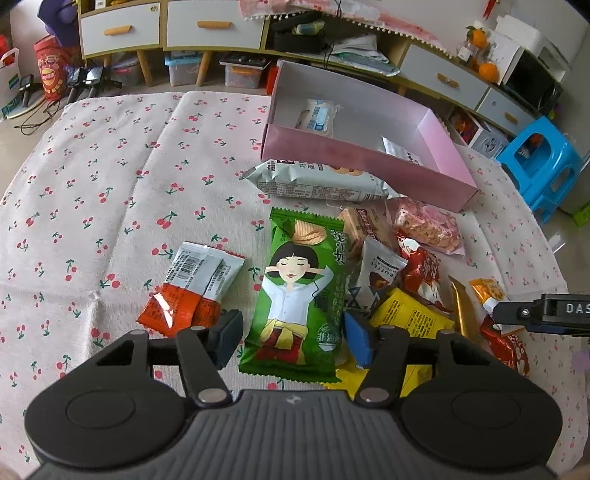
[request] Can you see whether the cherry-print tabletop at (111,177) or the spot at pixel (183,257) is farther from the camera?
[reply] the cherry-print tabletop at (111,177)
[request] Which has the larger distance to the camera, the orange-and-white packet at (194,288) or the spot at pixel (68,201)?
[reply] the spot at pixel (68,201)
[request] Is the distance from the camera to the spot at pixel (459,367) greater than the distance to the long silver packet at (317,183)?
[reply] no
